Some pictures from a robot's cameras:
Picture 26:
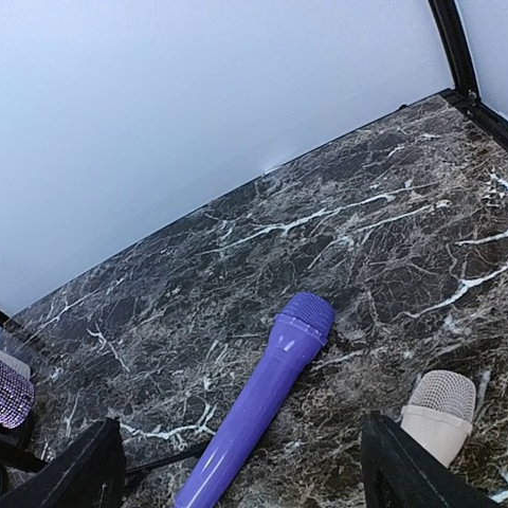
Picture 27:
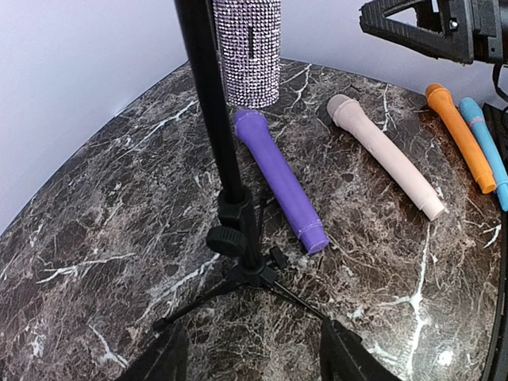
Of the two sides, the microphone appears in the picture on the right.
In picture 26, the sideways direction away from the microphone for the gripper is left.
